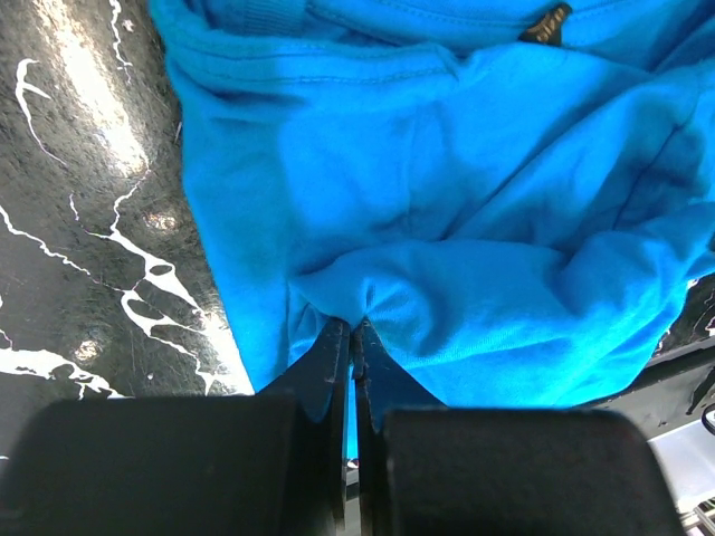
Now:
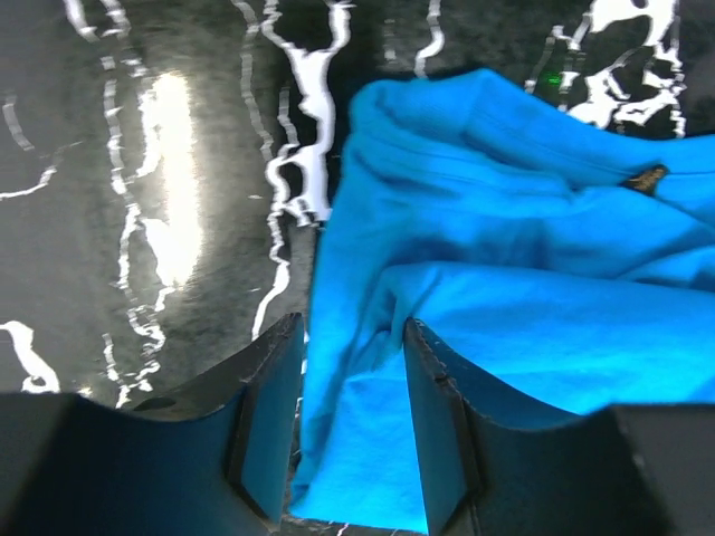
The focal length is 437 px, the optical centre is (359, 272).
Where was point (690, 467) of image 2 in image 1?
on the gripper
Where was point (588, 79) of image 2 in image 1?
out of view
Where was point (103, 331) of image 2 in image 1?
out of view
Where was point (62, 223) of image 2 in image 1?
out of view
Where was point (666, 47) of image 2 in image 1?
out of view
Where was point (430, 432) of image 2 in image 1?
on the gripper
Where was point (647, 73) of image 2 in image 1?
out of view
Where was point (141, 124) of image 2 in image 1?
out of view
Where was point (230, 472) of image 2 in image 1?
on the gripper
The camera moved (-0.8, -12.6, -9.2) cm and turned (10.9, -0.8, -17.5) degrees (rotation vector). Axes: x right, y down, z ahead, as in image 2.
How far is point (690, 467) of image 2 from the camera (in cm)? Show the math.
Match in image 1: it moves with the camera, so can't triangulate
Depth by eye ≈ 3.0 cm
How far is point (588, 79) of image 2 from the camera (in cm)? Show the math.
Match in image 1: out of view, so can't triangulate
Depth by eye ≈ 14.6 cm
